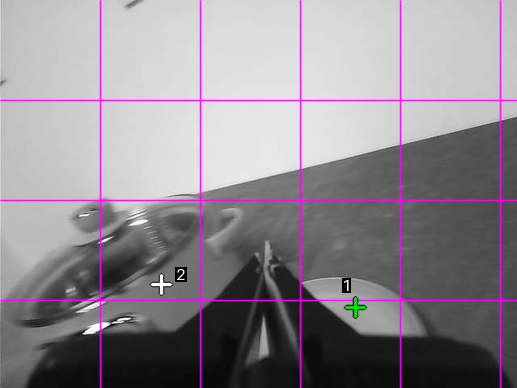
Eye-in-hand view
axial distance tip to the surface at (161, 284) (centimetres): 17.5
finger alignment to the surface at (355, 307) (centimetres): right: 9.5; down: 17.9
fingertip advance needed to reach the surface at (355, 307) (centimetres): 19.8
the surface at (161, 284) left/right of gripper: left
